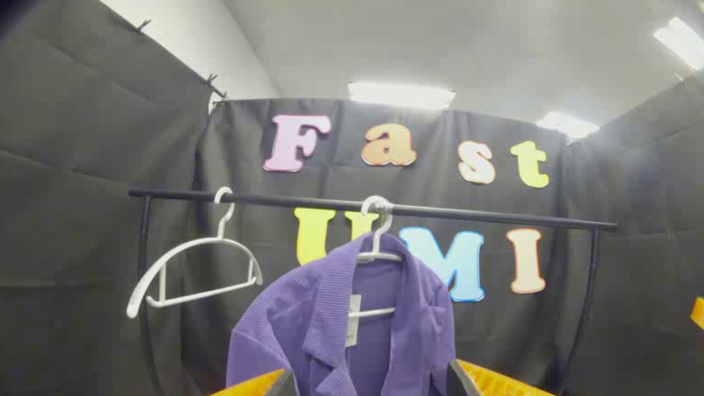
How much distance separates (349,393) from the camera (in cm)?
29.7

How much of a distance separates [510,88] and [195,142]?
280.3cm

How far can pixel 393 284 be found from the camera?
0.45m

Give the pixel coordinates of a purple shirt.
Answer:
[361,355]

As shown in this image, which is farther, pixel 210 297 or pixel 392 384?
pixel 210 297

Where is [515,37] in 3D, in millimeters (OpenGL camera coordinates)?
(1316, 1546, -1762)

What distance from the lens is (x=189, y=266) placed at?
1.01 metres

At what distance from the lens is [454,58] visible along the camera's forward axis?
2245 mm

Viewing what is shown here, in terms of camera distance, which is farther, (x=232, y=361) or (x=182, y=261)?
(x=182, y=261)

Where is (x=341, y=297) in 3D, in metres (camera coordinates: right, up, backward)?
(-0.014, -0.135, -0.329)

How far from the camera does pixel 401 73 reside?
2.61m

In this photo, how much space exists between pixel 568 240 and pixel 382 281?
0.84 meters

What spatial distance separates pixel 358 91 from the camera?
2.85 m

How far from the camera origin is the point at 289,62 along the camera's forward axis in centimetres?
255.2

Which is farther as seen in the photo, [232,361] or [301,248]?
[301,248]

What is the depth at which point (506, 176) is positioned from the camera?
102.0 centimetres

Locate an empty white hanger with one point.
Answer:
(192,269)

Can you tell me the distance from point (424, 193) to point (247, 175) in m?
0.74

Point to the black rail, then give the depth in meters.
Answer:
(470, 215), 0.432 meters

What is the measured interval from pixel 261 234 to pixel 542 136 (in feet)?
4.21
